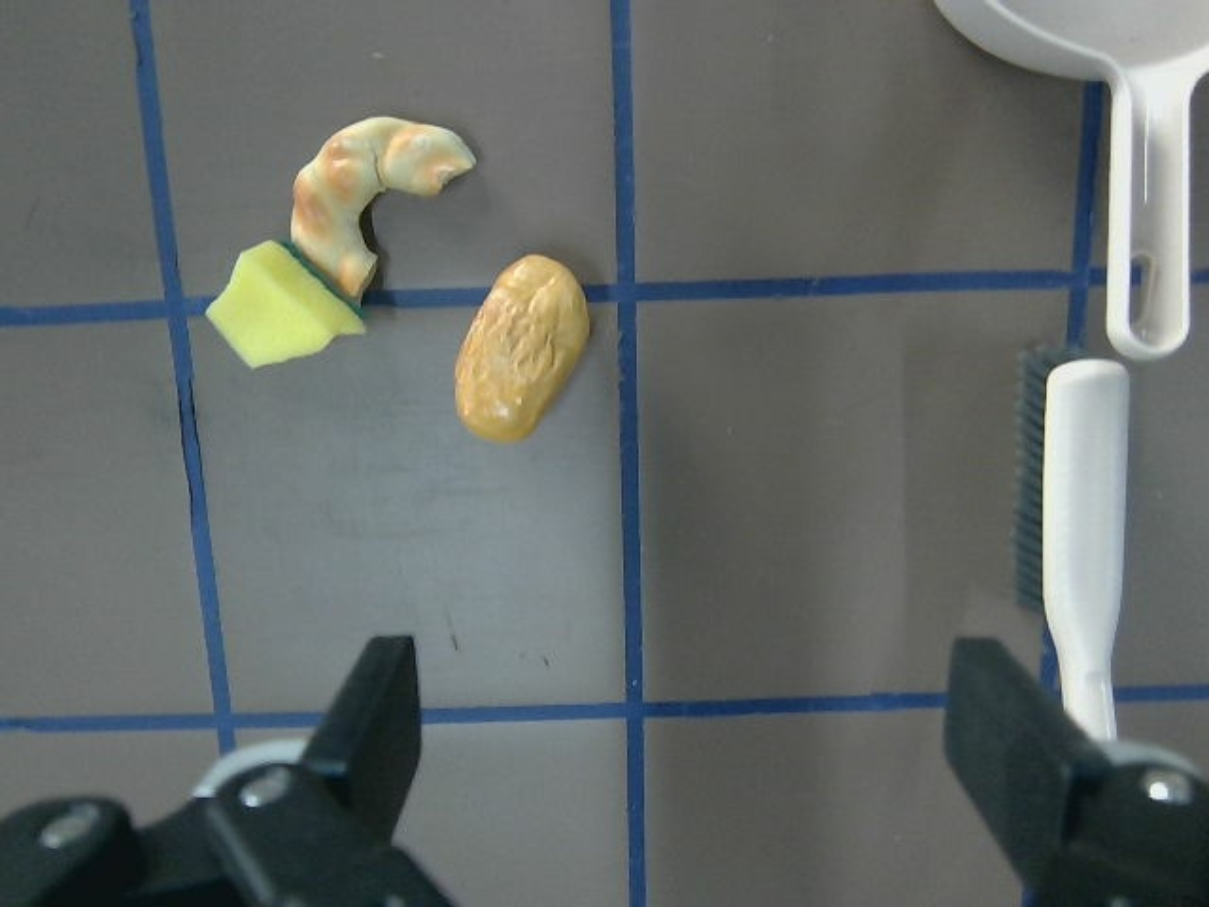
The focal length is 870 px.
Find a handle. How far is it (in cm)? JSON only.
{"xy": [1147, 174], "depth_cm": 39.2}
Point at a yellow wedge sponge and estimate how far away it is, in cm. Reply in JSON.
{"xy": [274, 312], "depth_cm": 41.6}
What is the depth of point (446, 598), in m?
0.484
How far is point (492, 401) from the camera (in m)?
0.415
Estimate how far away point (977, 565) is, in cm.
48.3
